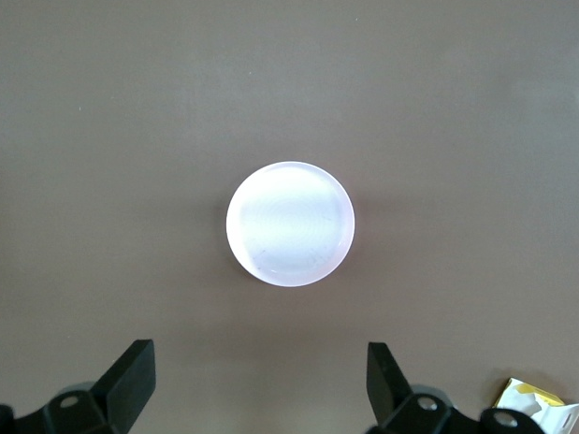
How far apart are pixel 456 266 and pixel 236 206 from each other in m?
0.353

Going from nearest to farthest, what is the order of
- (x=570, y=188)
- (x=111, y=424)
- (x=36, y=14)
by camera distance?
(x=111, y=424) < (x=36, y=14) < (x=570, y=188)

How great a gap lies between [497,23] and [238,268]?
0.502 meters

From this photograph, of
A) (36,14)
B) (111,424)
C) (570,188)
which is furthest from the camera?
(570,188)

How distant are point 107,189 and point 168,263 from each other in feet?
0.458

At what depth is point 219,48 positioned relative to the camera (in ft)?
1.603

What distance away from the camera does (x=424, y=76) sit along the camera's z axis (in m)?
0.504

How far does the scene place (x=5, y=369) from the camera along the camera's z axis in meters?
0.574

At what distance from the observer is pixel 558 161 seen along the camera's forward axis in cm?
53.3

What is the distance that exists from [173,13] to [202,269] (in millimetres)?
359

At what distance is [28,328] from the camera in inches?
22.10

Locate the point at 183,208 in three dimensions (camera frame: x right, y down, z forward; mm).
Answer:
(-155, -13, 531)

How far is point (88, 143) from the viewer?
20.01 inches

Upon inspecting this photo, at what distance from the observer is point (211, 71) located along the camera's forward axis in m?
0.494

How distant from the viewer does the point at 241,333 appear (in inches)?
22.62

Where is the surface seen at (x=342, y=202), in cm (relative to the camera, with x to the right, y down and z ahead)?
(7.7, -2.1, 52.5)

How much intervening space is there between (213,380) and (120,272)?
0.757 ft

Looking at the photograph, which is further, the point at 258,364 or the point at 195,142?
the point at 258,364

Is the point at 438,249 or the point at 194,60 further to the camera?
the point at 438,249

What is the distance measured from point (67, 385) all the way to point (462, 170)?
2.326 feet

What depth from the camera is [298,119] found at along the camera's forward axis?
511 mm

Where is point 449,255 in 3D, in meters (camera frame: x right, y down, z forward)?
(0.248, 0.060, 0.558)

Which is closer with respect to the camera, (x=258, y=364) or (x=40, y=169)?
(x=40, y=169)
